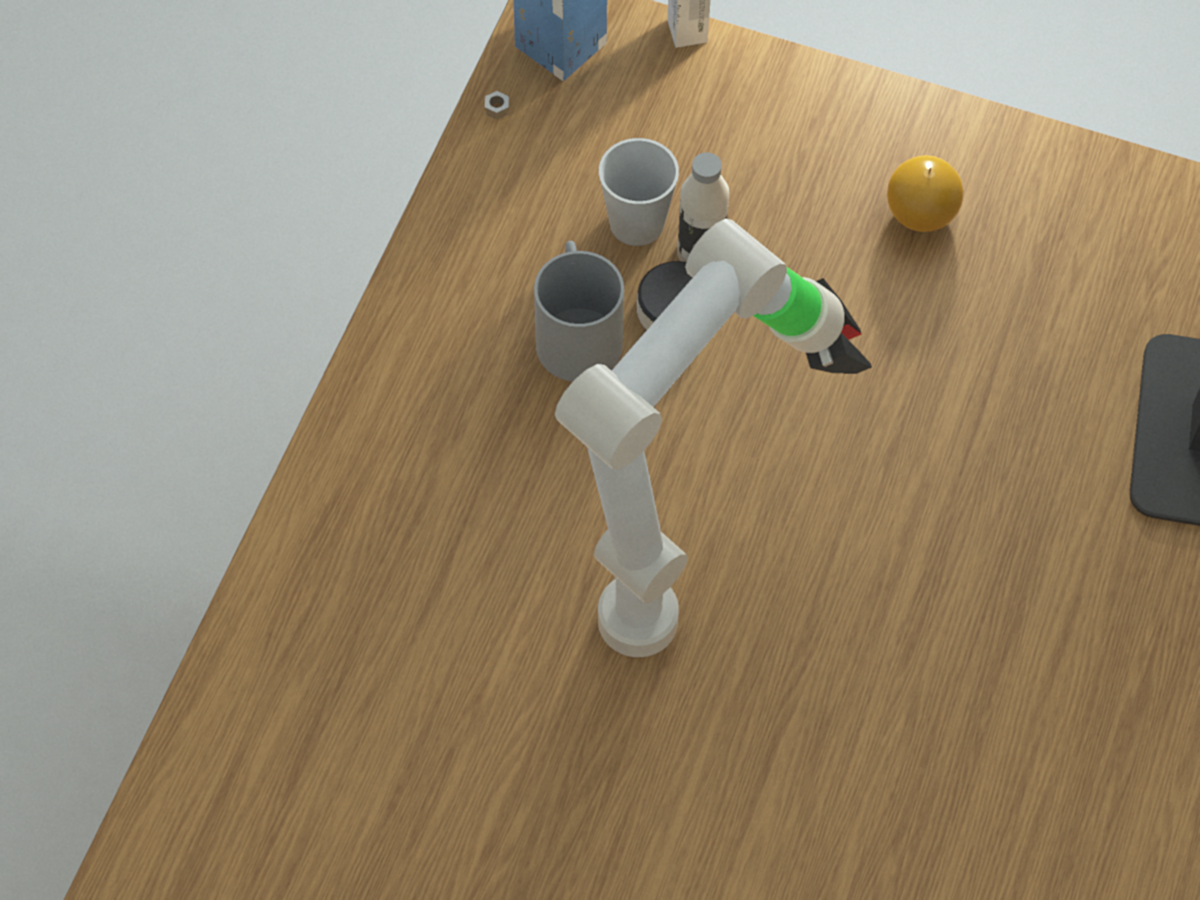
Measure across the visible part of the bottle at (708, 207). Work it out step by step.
Physical size ~ 4.9 cm
Endpoints: (680, 206), (727, 209)
Size in pixels = sqrt((727 - 680)**2 + (209 - 206)**2) = 47 px
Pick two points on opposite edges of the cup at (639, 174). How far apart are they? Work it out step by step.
Physical size ~ 11.0 cm
Endpoints: (632, 139), (653, 240)
Size in pixels = sqrt((653 - 632)**2 + (240 - 139)**2) = 103 px
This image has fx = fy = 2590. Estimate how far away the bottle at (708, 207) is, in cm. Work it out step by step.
Depth = focal length * physical size / size in pixels = 2590 * 4.9 / 47 = 270.0 cm
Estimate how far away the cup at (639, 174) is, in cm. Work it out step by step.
Depth = focal length * physical size / size in pixels = 2590 * 11.0 / 103 = 276.6 cm
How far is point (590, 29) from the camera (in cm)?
287.0
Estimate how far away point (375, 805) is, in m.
2.48
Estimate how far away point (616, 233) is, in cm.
278.5
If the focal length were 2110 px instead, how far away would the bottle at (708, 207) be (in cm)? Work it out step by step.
Depth = focal length * physical size / size in pixels = 2110 * 4.9 / 47 = 220.0 cm
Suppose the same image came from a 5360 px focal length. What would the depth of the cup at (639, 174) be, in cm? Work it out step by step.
Depth = focal length * physical size / size in pixels = 5360 * 11.0 / 103 = 572.4 cm
